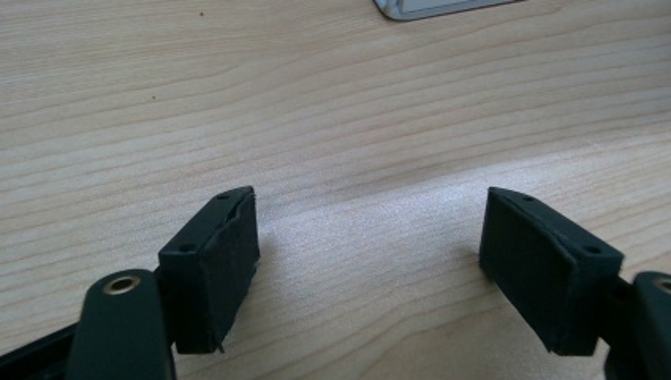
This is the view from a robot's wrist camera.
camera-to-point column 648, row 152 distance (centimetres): 12.5
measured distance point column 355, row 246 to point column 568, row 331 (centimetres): 5.8
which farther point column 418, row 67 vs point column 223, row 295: point column 418, row 67
